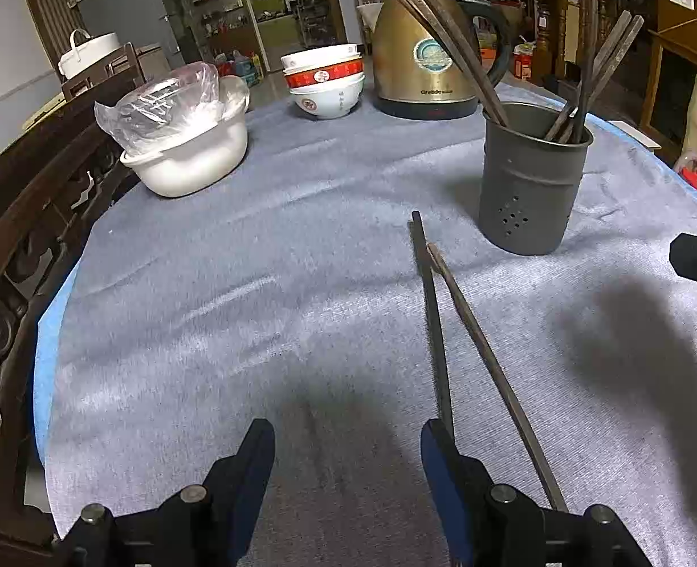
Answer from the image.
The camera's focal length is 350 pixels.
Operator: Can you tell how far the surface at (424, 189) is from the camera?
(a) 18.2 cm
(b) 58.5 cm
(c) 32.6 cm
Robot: c
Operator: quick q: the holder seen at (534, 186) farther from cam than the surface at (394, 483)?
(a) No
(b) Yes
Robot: b
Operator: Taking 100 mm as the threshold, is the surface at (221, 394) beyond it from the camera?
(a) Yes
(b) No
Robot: a
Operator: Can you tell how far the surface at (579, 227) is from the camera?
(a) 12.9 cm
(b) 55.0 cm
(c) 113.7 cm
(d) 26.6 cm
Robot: d
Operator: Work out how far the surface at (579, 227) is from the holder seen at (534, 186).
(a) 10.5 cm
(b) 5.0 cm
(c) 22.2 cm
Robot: a
